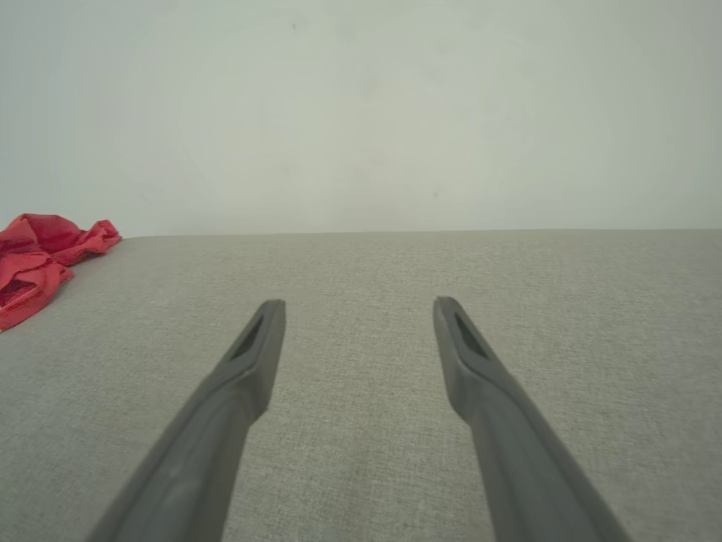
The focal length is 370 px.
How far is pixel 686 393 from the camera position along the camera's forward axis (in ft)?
0.590

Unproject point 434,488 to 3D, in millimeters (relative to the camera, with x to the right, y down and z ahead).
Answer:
(34, 102, 162)

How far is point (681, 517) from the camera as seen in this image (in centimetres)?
13.4

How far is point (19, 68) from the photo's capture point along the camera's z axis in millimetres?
709

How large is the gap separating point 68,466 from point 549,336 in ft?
1.008

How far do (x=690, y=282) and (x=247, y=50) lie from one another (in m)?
0.617

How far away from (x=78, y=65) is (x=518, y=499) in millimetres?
901

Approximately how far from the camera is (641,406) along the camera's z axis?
0.178 meters

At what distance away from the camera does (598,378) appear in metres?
0.197

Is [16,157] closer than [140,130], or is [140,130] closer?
[140,130]

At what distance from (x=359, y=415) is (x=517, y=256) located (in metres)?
0.222

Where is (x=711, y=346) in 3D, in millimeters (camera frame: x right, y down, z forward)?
(210, 45, 204)

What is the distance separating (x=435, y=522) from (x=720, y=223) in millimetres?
580

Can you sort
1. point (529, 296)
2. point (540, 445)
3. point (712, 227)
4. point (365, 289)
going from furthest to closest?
point (712, 227) → point (365, 289) → point (529, 296) → point (540, 445)

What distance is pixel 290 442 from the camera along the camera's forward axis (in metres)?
0.195

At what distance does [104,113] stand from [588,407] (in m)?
0.860

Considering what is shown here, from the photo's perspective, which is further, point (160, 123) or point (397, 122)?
point (160, 123)

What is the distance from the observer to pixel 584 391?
0.192 metres

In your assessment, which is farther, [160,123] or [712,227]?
[160,123]

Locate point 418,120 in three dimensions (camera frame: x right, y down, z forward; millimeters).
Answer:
(82, -214, 538)

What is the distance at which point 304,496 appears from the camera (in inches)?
6.67

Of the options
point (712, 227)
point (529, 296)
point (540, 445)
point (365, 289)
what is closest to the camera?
point (540, 445)

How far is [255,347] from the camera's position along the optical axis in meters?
0.090
